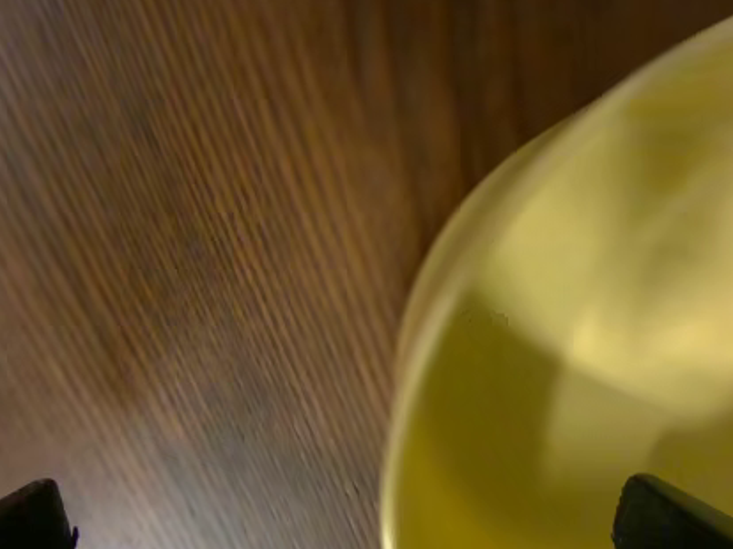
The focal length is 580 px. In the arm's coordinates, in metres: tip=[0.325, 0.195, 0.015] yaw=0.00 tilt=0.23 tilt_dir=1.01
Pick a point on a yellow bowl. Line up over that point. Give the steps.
Yellow bowl: pixel (659, 323)
Where the gripper would land: (329, 435)
Gap right in the picture ≈ 0.067 m
Gap up in the picture ≈ 0.024 m
Picture right, in the arm's axes = (cos(yaw), sin(yaw)) = (cos(0.00), sin(0.00)) = (1.000, 0.000)
Picture up, in the arm's axes = (-sin(yaw), cos(yaw)) = (0.000, 1.000)
Move = gap right * picture right + gap up * picture up = 0.067 * (1.000, 0.000) + 0.024 * (0.000, 1.000) = (0.067, 0.024) m
Target = tip + move = (0.325, 0.195) + (0.067, 0.024) = (0.392, 0.219) m
Length of the move = sqrt(0.067^2 + 0.024^2) = 0.071 m
Already lined up (within 0.02 m)? 0.071 >= 0.02, so no
